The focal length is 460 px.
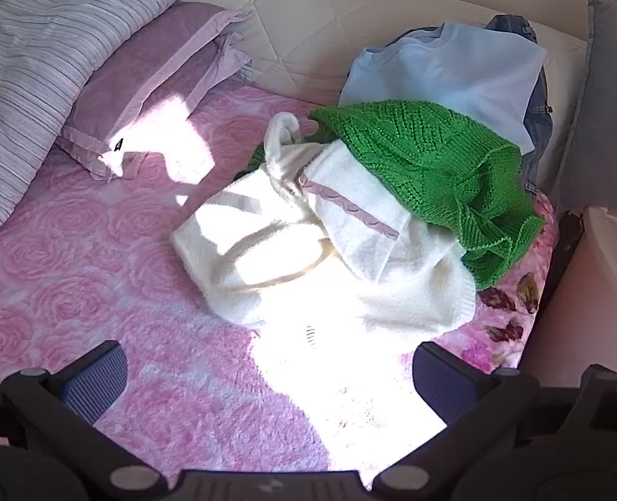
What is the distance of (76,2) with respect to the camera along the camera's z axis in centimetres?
75.2

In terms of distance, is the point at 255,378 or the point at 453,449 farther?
the point at 255,378

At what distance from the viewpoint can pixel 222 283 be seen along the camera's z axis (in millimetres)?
622

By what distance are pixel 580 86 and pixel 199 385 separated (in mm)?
845

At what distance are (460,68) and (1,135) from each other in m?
0.790

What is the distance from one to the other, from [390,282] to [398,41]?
15.74 inches

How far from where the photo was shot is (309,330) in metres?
0.591

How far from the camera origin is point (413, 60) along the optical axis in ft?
2.171

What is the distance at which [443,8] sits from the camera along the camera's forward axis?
0.823 meters

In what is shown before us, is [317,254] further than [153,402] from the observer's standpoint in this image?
Yes

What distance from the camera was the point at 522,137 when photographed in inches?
25.66

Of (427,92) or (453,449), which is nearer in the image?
(453,449)

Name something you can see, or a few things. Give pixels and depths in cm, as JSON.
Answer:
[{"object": "quilted cream headboard", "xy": [310, 18], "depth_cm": 91.0}, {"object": "bed", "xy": [80, 310], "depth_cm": 62.2}, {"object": "chunky open-knit green sweater", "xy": [440, 161], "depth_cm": 61.1}, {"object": "fuzzy cream sweater", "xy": [322, 248], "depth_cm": 63.3}]

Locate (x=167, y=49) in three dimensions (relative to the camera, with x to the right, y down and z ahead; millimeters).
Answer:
(-281, -411, 834)

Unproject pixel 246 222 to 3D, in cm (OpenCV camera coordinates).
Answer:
(-9.2, -4.2, 67.7)

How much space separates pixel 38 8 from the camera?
77.9cm

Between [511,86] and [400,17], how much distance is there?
12.43 inches

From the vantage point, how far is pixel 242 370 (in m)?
0.578
